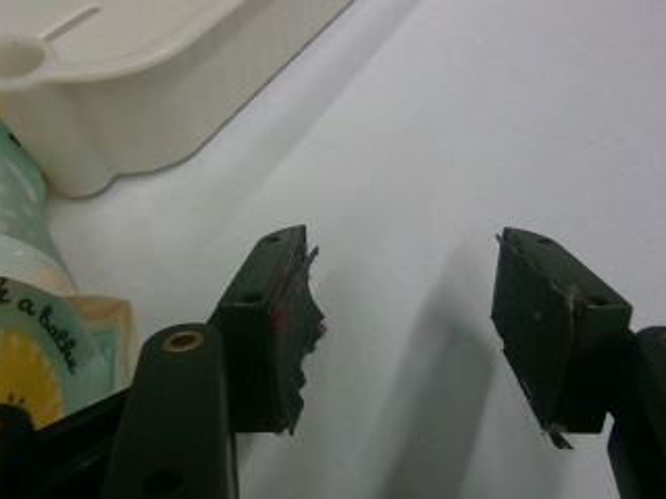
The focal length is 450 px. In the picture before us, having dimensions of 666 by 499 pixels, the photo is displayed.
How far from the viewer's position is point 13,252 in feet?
0.23

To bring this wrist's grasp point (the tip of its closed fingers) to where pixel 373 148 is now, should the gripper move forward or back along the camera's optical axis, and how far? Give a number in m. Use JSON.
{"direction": "forward", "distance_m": 0.029}

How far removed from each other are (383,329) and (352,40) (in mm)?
114

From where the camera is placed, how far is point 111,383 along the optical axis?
0.08 metres

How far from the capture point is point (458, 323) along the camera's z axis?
0.368ft

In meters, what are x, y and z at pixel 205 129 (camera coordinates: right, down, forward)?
(-0.036, -0.034, 0.131)

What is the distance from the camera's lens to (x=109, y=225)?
12.2cm

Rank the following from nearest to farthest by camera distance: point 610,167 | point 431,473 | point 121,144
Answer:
point 431,473 → point 121,144 → point 610,167

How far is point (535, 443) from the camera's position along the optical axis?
0.321 feet

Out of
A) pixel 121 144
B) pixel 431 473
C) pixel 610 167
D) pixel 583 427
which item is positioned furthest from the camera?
pixel 610 167

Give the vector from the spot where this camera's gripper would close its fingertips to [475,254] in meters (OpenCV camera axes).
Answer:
(0.023, -0.006, 0.010)

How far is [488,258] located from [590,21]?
13.9 cm

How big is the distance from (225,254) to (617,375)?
9.1cm

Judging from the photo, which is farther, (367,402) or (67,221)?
(67,221)

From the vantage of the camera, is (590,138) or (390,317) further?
(590,138)

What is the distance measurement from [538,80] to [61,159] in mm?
157

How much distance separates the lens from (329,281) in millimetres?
117

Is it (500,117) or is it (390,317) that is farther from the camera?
(500,117)

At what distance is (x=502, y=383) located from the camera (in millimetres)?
105

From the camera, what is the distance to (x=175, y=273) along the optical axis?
11.6 centimetres

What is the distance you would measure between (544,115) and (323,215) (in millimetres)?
90

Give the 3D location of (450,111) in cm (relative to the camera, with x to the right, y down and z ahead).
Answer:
(4.0, -4.7, 15.2)

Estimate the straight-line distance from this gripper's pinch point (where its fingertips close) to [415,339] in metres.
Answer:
0.01

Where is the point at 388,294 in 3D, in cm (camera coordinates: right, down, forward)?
(1.4, 1.2, 11.6)

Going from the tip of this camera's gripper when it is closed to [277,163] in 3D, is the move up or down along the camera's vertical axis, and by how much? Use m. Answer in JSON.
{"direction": "up", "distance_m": 0.033}

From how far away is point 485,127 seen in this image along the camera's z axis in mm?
149
